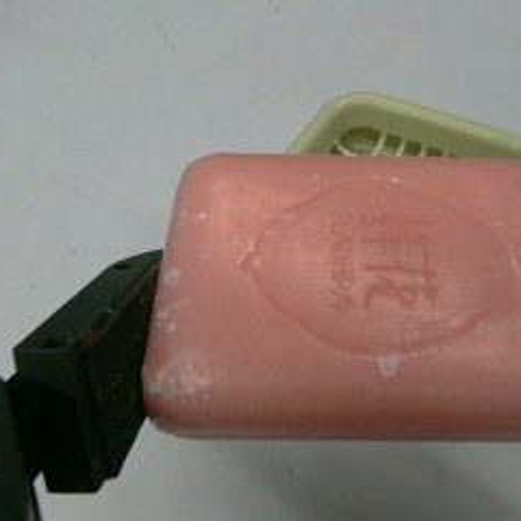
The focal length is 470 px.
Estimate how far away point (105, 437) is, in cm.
6.7
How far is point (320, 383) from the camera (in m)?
0.069
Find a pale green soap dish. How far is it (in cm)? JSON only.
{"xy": [365, 124], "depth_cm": 21.4}
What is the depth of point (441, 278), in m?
0.076
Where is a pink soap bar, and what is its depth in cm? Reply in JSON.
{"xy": [374, 309], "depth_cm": 7.3}
